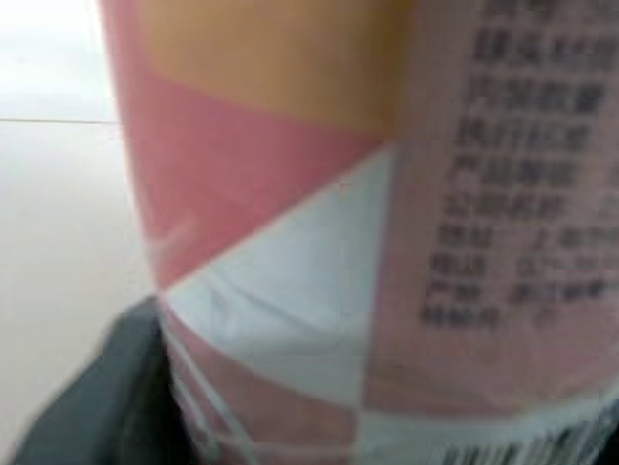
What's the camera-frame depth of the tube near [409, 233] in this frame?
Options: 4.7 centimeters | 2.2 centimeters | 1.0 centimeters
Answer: 4.7 centimeters
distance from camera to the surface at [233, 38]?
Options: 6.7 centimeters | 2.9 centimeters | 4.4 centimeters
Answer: 4.4 centimeters
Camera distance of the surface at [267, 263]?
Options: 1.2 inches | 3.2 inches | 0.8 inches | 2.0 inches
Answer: 2.0 inches
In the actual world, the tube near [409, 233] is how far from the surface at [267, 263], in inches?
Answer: 0.6 inches
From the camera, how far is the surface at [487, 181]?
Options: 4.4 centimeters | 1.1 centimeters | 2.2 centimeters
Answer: 4.4 centimeters
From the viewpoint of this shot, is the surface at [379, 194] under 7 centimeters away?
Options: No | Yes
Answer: Yes
